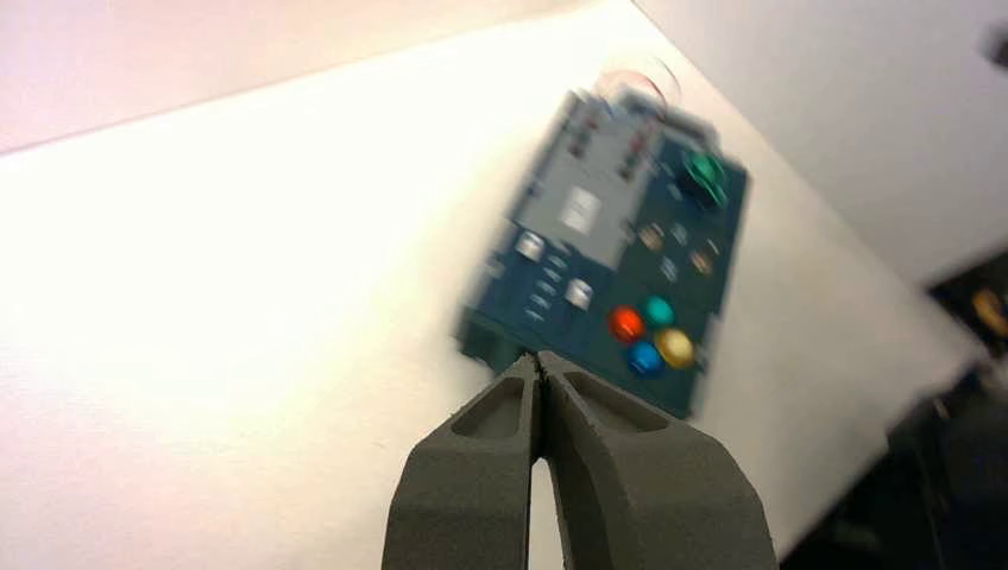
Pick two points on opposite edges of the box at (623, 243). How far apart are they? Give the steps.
Real size ≈ 22.7 cm
Edge pixels: (510, 213), (728, 272)
Size in the image = √((728 − 510)² + (272 − 213)²) = 226 px
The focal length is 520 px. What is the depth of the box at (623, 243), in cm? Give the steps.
Distance = focal length × real size / size in the image = 520 × 22.7 / 226 = 52.2 cm
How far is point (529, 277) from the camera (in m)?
0.47
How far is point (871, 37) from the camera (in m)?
0.58
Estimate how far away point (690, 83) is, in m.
0.78
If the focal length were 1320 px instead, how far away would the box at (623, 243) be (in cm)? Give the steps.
Distance = focal length × real size / size in the image = 1320 × 22.7 / 226 = 132.6 cm
